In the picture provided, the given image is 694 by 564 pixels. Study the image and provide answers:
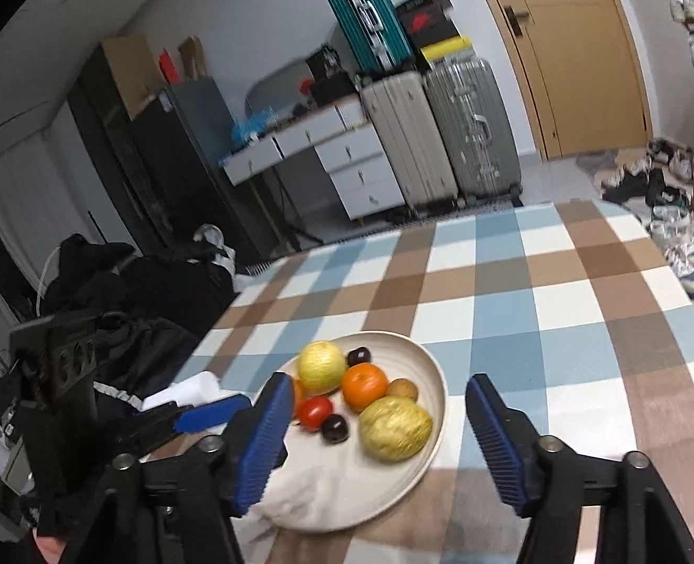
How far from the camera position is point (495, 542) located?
0.483 ft

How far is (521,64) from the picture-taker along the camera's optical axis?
1.635 meters

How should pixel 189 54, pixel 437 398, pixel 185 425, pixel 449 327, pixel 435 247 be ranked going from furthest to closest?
pixel 189 54 > pixel 435 247 > pixel 449 327 > pixel 437 398 > pixel 185 425

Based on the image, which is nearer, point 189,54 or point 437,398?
point 437,398

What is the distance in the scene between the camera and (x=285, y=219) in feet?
8.948

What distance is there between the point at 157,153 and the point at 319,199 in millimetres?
1438

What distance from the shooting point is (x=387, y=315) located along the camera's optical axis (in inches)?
16.59

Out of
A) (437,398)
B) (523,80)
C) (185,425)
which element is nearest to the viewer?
(185,425)

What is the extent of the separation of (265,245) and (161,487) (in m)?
2.568

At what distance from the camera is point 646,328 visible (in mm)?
209

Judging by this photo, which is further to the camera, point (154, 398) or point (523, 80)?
point (523, 80)

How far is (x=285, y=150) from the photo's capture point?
78.07 inches

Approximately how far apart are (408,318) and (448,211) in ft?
5.441

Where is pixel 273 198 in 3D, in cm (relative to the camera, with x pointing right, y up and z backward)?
(-63.4, 71.2, -263.7)

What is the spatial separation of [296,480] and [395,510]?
10.0 cm

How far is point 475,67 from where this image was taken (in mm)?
1344

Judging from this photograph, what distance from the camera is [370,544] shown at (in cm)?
18.4

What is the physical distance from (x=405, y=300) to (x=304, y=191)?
7.656 feet

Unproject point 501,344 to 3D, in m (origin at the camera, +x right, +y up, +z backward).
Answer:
(0.155, -0.062, -0.294)

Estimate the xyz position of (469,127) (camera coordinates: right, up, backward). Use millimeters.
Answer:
(652, 867, -1549)

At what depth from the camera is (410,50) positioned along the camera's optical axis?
1.490m

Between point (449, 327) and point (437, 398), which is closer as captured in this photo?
point (437, 398)

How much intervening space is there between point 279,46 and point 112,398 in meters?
2.503
